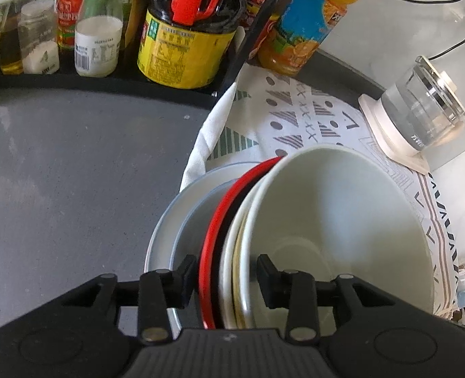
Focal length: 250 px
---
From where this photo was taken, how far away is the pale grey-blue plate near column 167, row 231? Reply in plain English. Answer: It's 16.8 centimeters away.
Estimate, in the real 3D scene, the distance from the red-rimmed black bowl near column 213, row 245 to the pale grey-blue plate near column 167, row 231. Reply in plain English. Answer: Best guess: 7.2 centimeters.
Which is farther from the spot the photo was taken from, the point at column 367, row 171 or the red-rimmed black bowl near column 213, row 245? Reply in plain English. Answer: The point at column 367, row 171 is more distant.
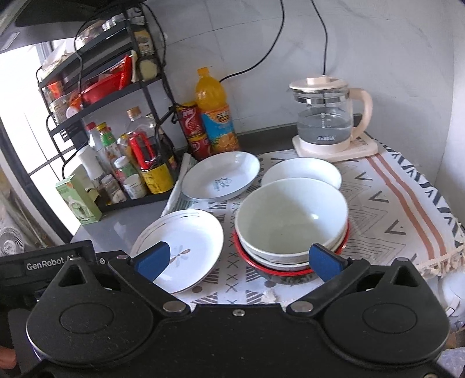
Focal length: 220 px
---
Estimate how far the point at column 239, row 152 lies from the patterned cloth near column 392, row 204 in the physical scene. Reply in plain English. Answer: My estimate is 42.3 centimeters.
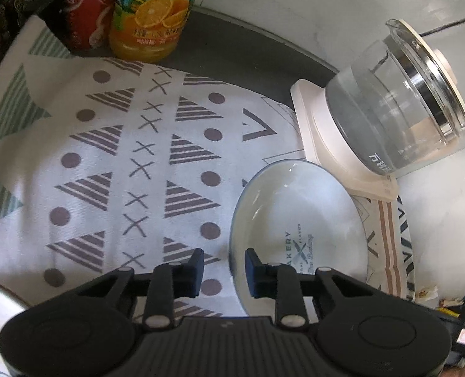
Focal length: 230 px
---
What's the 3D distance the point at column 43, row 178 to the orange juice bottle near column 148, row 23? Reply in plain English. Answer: They're about 16.7 centimeters apart.
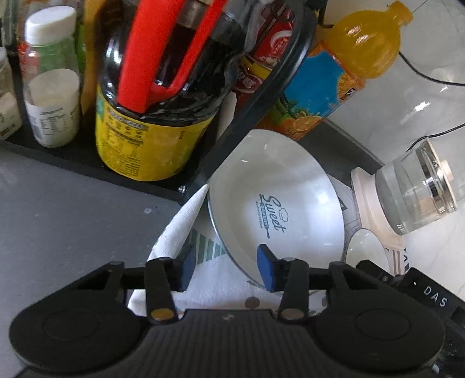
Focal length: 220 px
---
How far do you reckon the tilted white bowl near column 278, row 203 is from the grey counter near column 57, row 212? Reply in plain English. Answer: Estimated: 25.9 centimeters.
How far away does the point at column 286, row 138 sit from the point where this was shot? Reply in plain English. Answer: 29.4 centimeters, roughly.
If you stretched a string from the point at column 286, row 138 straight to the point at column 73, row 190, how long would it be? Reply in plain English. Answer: ~26.7 centimeters
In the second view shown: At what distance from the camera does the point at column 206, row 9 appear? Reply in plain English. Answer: Approximately 44.4 centimeters.
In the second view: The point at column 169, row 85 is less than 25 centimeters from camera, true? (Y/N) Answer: N
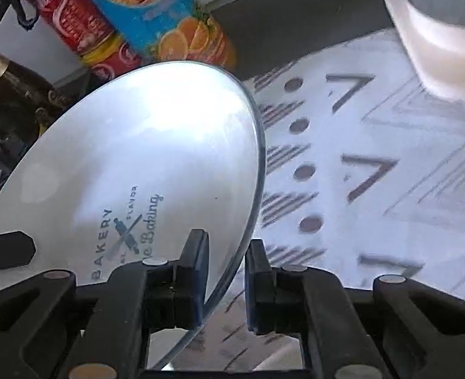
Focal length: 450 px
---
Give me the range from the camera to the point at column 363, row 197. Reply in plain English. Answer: Depth: 32.1 centimeters.
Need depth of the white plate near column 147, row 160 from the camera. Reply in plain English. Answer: It's roughly 20.6 centimeters from the lens.
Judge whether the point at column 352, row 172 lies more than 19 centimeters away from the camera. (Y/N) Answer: Y
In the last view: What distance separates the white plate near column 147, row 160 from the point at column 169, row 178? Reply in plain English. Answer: They're about 1.8 centimeters apart.
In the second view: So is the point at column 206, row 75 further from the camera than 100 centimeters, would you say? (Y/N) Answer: N
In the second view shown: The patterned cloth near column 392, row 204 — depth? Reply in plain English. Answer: It's about 36.6 centimeters away.
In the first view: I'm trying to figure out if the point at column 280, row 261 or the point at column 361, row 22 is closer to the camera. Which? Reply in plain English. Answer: The nearer one is the point at column 280, row 261.
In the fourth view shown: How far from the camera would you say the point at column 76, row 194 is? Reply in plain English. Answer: Around 17.7 centimeters.
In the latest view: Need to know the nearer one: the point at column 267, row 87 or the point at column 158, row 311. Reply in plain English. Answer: the point at column 158, row 311
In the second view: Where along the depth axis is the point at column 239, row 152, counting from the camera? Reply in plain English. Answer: Around 60.7 centimeters.
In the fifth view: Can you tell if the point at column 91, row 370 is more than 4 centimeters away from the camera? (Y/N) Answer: Y
